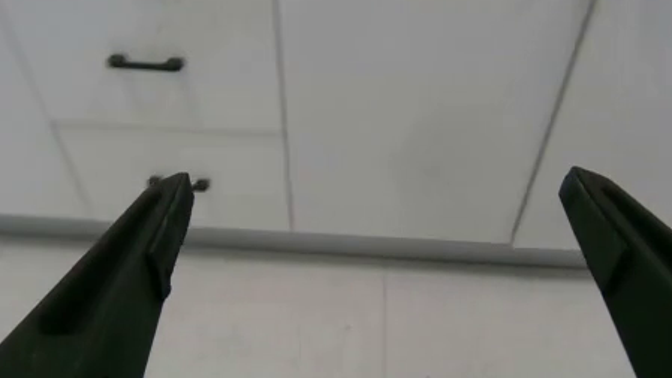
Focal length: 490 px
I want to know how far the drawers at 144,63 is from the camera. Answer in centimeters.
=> 70.9 centimeters.
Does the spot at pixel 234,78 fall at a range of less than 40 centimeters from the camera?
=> No.
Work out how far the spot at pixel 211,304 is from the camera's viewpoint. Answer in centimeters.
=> 89.4 centimeters.
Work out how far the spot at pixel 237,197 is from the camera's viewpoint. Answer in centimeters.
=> 86.3 centimeters.
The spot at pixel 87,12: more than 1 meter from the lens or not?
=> No.
